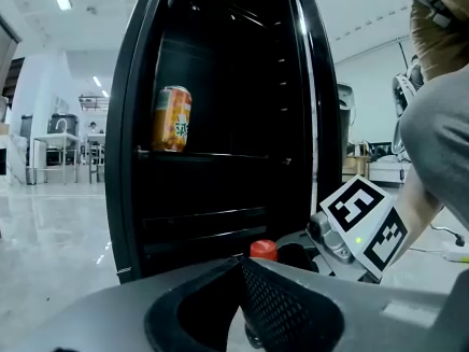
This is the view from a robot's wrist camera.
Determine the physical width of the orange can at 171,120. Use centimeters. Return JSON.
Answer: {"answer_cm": 5.9}
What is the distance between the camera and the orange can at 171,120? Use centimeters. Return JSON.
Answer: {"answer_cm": 24.2}
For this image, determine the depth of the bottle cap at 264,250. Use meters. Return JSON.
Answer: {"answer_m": 0.163}
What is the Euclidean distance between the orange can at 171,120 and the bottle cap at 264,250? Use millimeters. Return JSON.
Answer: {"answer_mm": 231}
